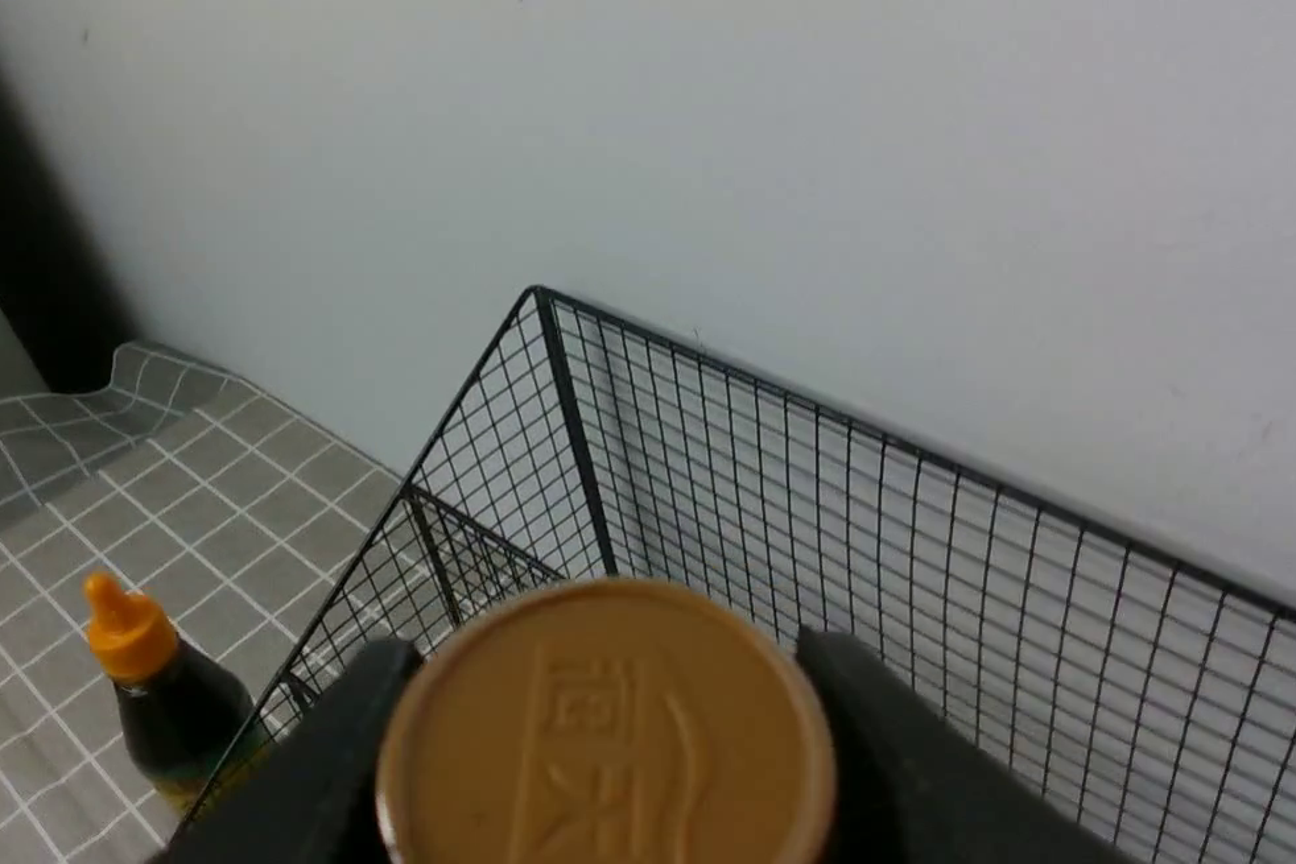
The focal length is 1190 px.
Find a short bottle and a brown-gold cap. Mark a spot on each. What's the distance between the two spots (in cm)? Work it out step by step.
Short bottle: at (182, 701), depth ≈ 52.5 cm
Brown-gold cap: at (611, 736), depth ≈ 8.8 cm
Difference in the image plane ≈ 20.0 cm
Depth difference = 52.5 − 8.8 = 43.7 cm
Distance = √(difference in the image plane² + depth difference²) = √(20.0² + 43.7²) = 48.1 cm
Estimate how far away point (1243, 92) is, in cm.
26.2
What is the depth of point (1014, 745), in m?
0.487
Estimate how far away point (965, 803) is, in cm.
8.2
